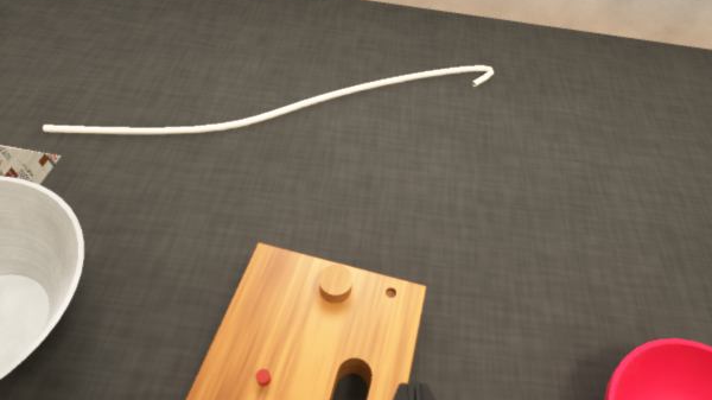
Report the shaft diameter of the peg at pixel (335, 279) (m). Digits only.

0.021

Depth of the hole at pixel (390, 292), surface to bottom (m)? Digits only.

0.005

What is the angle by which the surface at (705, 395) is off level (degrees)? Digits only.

41

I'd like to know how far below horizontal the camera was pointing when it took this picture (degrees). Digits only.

54

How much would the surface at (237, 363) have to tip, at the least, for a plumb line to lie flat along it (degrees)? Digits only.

90

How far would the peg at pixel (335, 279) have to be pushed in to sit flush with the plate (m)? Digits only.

0.013

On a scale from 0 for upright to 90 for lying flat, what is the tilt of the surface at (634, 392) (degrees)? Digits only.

54

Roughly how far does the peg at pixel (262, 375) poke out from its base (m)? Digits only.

0.008

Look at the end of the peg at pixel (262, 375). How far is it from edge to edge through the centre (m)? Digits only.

0.008

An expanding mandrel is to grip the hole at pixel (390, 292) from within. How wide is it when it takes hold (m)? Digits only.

0.007

